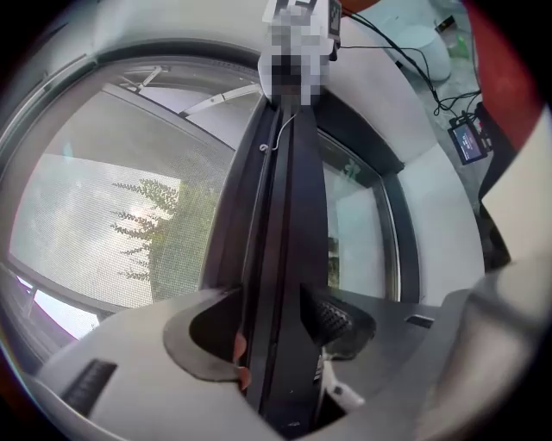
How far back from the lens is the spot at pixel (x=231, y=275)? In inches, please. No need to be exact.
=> I'd say 4 inches.
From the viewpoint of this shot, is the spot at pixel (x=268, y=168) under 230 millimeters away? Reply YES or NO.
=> YES.
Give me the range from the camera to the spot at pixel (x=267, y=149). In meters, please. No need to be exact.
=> It's about 0.13 meters away.
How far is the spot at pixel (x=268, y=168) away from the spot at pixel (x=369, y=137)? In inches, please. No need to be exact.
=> Somewhere around 22 inches.
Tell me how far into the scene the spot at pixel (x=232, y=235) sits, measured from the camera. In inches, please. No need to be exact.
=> Somewhere near 4 inches.
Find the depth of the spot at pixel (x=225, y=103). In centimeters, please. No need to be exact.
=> I'd estimate 34 centimeters.
